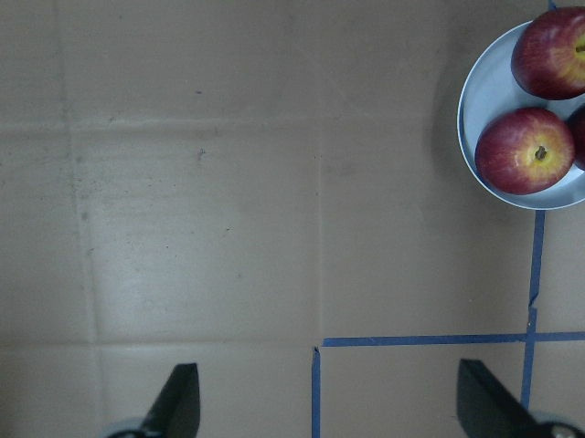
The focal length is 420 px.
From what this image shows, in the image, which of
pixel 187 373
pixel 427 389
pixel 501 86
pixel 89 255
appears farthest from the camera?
pixel 427 389

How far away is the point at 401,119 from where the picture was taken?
1.402 ft

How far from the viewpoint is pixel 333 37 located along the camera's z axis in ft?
1.356

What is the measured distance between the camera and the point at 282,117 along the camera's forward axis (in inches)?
16.76

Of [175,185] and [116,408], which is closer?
[175,185]

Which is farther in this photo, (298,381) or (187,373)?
(298,381)

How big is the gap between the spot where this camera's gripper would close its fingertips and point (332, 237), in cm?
29.1

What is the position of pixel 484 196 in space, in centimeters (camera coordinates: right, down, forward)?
(19.9, -2.5, 44.1)

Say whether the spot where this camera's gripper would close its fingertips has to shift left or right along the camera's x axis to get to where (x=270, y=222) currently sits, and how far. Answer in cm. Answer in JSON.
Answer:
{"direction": "left", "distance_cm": 3.7}

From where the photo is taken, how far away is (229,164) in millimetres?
433

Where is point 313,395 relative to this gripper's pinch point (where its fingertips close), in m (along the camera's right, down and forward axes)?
(0.010, 0.140, 0.317)

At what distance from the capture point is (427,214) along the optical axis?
444 millimetres

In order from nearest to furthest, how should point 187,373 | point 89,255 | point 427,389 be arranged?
point 187,373 → point 89,255 → point 427,389

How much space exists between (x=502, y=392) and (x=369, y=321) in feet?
1.142

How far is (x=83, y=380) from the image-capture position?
1.547 feet

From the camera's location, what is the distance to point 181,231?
0.444m

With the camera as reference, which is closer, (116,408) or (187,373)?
(187,373)

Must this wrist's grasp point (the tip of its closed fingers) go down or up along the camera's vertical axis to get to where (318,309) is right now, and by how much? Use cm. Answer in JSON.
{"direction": "down", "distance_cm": 3.9}

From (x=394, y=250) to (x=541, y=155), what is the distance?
163 mm

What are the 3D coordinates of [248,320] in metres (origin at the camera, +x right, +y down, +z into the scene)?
(-0.049, 0.109, 0.462)

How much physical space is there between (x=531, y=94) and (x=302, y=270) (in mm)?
282

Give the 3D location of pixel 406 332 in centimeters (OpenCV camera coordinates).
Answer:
(12.3, 12.3, 46.5)

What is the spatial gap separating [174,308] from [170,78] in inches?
9.42

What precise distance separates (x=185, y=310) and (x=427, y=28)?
14.98 inches

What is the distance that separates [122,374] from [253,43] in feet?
1.250

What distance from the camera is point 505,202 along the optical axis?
0.442 meters

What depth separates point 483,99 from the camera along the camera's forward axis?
42.1 cm
